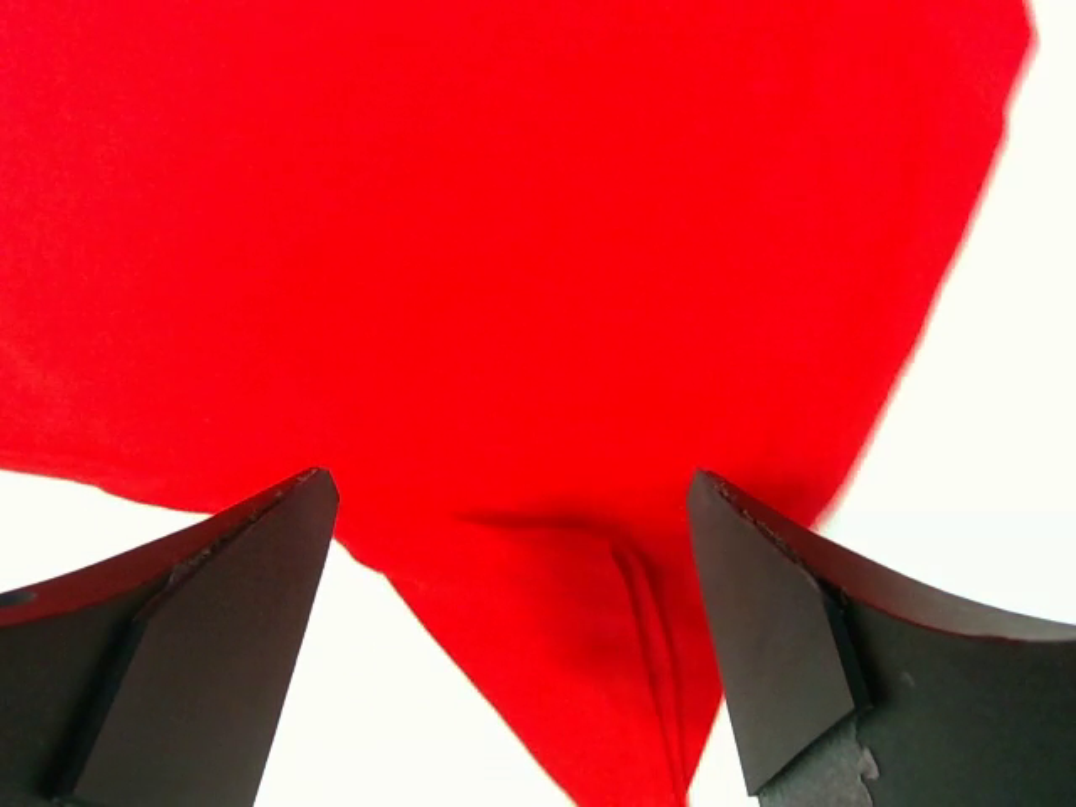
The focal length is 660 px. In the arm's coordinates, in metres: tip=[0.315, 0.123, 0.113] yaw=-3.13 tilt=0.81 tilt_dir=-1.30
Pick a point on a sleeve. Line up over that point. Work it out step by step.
Sleeve: pixel (572, 639)
Spot straight below the gripper: (590, 428)
Offset right in the image: about -0.006 m
Offset up in the image: about -0.084 m
Image right, in the arm's axes = (cos(yaw), sin(yaw)) = (cos(-3.13), sin(-3.13)) = (-1.000, -0.012)
Image up, in the arm's axes = (-sin(yaw), cos(yaw)) = (0.012, -1.000)
Move = offset right * image right + offset up * image up = -0.006 * (-1.000, -0.012) + (-0.084) * (0.012, -1.000) = (0.005, 0.084) m
Target = tip + move = (0.315, 0.123) + (0.005, 0.084) = (0.320, 0.207) m
Length of the move = sqrt(0.005^2 + 0.084^2) = 0.084 m
Lined up to begin with (within 0.02 m)? 0.084 >= 0.02, so no
